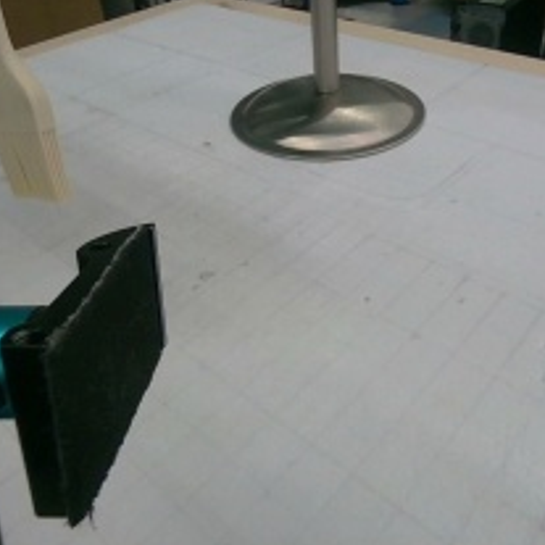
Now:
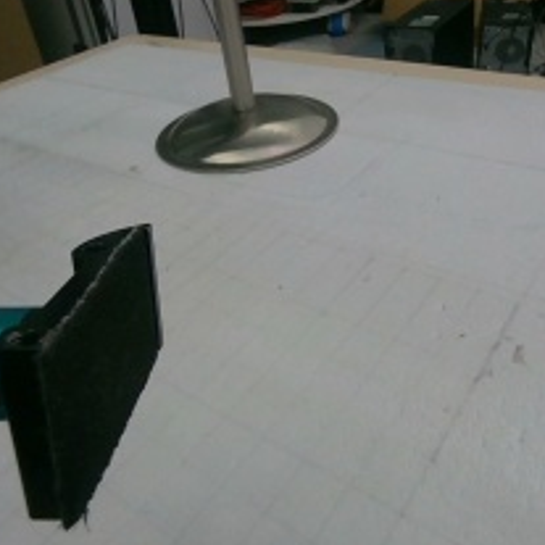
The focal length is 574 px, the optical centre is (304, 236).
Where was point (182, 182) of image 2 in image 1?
[259, 166]
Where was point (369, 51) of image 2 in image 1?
[433, 25]
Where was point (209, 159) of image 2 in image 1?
[286, 142]
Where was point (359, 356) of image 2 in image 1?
[455, 391]
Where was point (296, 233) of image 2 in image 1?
[382, 237]
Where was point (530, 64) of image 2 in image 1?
out of view
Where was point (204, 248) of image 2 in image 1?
[283, 244]
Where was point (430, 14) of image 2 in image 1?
out of view
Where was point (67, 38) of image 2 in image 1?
out of view
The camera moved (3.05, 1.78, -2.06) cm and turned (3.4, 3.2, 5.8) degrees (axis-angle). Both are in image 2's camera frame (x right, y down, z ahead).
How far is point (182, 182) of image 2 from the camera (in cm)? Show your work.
In image 1: (259, 166)
Lens distortion: small
Corrected for the turn = (259, 166) rotated by (-3.4, -3.2, -5.8) degrees = (222, 207)
Shift in x = 222 - 182 = 40 px
Pixels from centre = 222 - 304 = -82 px
Depth = (focal length × move right - pixels from centre × move ahead) / shift = (574 × 3.05 - (-82) × (-2.06)) / 40 = (1750.7 - 168.92) / 40 = 1581.78 / 40 = 39.5 cm
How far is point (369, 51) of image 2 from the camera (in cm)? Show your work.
In image 1: (433, 25)
Lens distortion: small
Corrected for the turn = (433, 25) rotated by (-3.4, -3.2, -5.8) degrees = (378, 55)
Shift in x = 378 - 369 = 9 px, too small to triangulate
Depth by eye ≈ 283.7 cm
